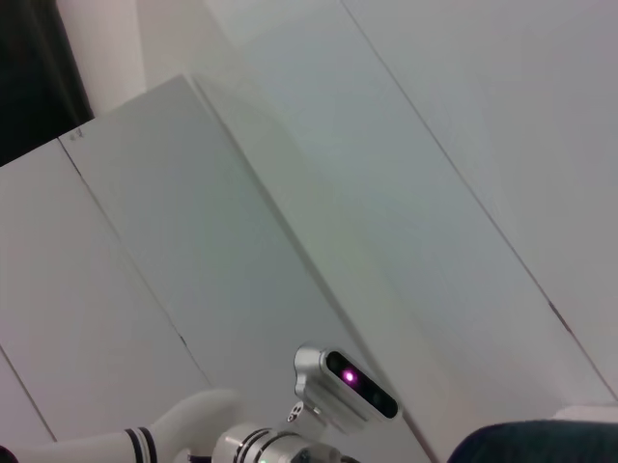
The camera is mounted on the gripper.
[INFO] the spot at (204, 251) depth value: 1.53 m
[INFO] the spot at (226, 404) distance from the spot at (204, 251): 1.03 m
[INFO] dist the spot at (275, 96) to the spot at (150, 45): 0.84 m
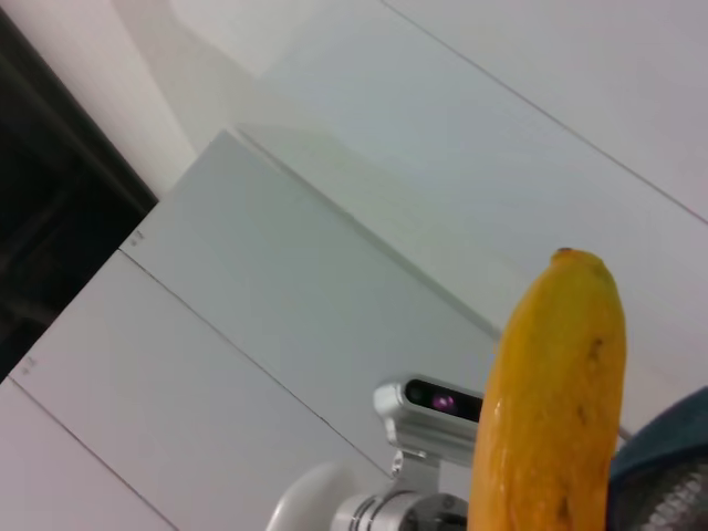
[INFO] the spot at (485, 180) depth value: 0.82 m
[INFO] the spot at (608, 54) distance from the spot at (22, 29): 2.52 m
[INFO] dist the spot at (485, 180) to the spot at (86, 202): 4.35 m
